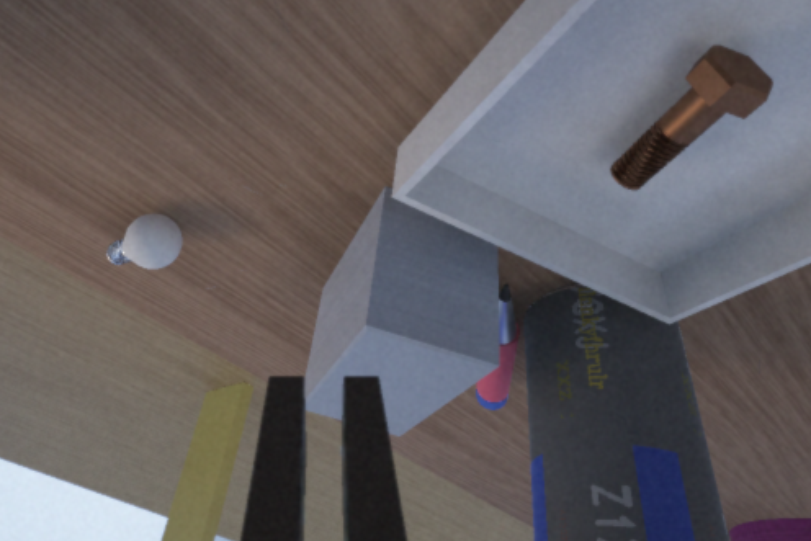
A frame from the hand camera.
| camera-to-bulb distance (mm) | 259 |
| the bolt separation from fingertips (mm) | 135 |
| the bulb lateral position vs fingertips (mm; count right as positive) | -78 |
| lateral move to align with the can (mm; use signs: + is right) | +105 |
| the can offset from the fingertips along pointing direction (mm) | 49 |
| claw tip to the marker distance (mm) | 217 |
| TCP advance needed to reach the block (mm) | 73 |
